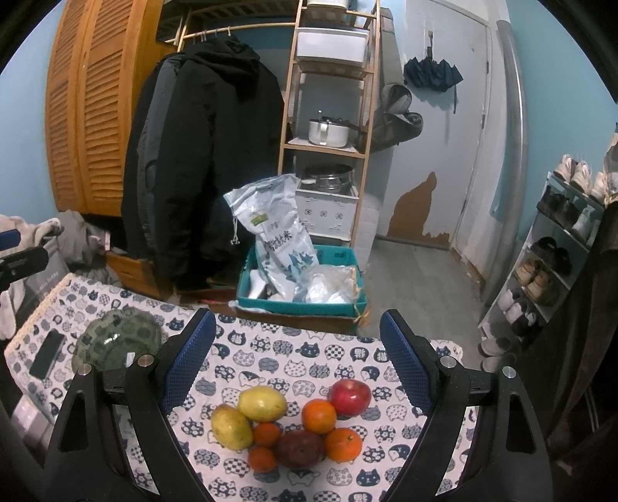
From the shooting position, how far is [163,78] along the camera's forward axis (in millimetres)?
501

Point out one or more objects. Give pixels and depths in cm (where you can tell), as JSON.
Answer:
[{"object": "black phone", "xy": [47, 353]}, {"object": "teal box", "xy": [301, 297], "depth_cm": 64.9}, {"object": "shoe rack", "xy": [552, 263]}, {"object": "red apple", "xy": [350, 397], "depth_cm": 32.7}, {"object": "dark red fruit", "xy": [299, 448], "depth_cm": 24.9}]

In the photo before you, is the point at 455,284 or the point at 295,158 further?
the point at 455,284

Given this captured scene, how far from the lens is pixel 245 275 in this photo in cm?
68.6

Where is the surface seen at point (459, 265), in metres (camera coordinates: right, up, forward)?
(1.212, -0.121, 1.508)

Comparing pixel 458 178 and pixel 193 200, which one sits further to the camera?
pixel 458 178

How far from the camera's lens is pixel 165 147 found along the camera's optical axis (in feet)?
1.78

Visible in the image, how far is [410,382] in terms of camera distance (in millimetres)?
76

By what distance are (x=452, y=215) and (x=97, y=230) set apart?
7.516 ft

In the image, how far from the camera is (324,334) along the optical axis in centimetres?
48.3

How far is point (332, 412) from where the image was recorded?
1.014ft

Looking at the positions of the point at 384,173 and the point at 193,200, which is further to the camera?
the point at 384,173

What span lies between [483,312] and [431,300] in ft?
1.24

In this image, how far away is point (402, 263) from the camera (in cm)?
147.8

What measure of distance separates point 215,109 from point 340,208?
51.3 cm

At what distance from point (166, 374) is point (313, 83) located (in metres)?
1.11

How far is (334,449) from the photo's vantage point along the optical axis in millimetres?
258

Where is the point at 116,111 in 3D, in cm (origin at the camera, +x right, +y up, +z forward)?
(-63.8, 48.7, 54.3)
